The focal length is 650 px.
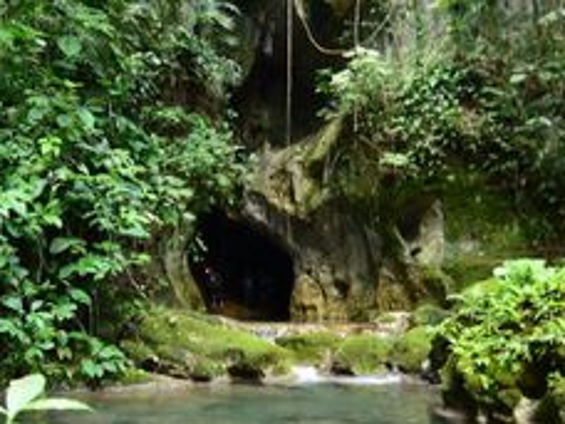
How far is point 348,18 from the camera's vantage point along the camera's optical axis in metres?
15.2

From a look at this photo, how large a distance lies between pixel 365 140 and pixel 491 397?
770cm

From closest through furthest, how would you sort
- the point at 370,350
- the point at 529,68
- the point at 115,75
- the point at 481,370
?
the point at 481,370 → the point at 115,75 → the point at 370,350 → the point at 529,68

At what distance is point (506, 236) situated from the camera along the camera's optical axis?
38.9 ft

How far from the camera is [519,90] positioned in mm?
11890

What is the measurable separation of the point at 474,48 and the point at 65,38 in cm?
785

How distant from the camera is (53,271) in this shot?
22.4 feet

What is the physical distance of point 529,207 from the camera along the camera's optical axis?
11.9 m

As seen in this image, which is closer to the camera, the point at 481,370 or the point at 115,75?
the point at 481,370

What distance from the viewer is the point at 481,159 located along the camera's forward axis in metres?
12.4

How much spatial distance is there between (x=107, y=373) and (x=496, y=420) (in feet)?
13.9

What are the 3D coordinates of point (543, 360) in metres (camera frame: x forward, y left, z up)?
(6.54, -2.49, -1.47)

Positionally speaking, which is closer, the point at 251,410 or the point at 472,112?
the point at 251,410

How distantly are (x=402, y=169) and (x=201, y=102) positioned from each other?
13.7 feet

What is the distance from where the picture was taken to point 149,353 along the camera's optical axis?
8.41m

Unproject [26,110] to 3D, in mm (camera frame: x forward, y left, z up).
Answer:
(6645, 2688, 1040)

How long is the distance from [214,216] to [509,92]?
322 inches

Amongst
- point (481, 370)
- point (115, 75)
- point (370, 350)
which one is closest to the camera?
point (481, 370)

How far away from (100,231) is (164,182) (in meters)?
1.09

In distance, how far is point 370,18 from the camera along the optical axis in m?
14.8

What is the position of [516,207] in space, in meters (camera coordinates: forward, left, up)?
(11.97, -3.99, 0.02)

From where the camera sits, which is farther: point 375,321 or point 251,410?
point 375,321

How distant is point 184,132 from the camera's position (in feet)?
37.6
